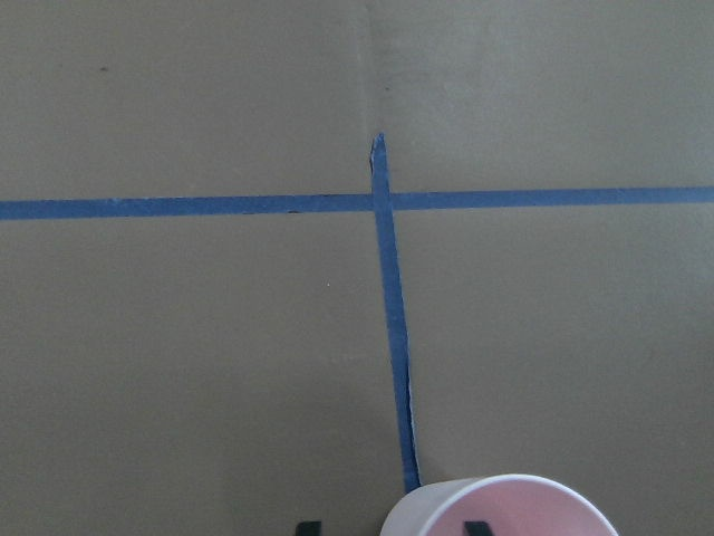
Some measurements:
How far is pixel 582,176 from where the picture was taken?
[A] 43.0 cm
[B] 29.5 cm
B
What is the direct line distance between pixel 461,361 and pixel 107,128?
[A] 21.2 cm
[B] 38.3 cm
A
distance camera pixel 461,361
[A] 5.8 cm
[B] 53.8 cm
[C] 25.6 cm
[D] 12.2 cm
C
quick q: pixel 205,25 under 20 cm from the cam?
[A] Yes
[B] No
B
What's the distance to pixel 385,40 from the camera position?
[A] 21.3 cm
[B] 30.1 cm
B
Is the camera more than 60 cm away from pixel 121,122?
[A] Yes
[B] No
B
